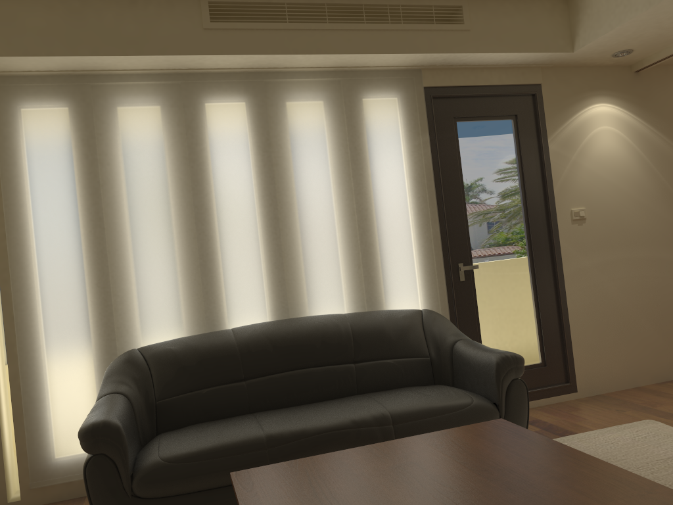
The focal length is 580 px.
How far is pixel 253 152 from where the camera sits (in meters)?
3.92

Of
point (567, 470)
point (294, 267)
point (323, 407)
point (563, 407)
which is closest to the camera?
point (567, 470)

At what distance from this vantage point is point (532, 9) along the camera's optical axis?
4.23 m

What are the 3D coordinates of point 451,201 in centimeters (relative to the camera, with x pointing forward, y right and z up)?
(433, 86, 38)

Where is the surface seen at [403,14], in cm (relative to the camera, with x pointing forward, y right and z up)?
(395, 45, 161)

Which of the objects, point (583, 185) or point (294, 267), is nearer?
point (294, 267)

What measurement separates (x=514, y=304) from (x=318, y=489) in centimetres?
290

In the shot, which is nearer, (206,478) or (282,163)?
(206,478)

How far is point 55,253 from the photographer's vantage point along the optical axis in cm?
356

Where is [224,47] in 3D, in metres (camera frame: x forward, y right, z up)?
(3.61, -0.69, 1.27)

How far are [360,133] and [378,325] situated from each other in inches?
54.0

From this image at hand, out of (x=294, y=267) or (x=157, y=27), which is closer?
(x=157, y=27)

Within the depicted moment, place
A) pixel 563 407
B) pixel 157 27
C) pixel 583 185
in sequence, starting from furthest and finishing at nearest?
pixel 583 185 > pixel 563 407 > pixel 157 27

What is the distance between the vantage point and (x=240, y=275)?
3.85 meters

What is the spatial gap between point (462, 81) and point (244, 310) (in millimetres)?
2327

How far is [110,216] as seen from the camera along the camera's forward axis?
365cm

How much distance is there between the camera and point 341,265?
159 inches

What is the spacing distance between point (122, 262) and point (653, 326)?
410cm

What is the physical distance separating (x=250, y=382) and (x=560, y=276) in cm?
258

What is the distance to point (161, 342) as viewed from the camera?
349cm

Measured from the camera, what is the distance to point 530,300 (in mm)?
4508

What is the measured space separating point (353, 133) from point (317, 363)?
1.64 meters

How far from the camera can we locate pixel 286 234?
3.95 meters
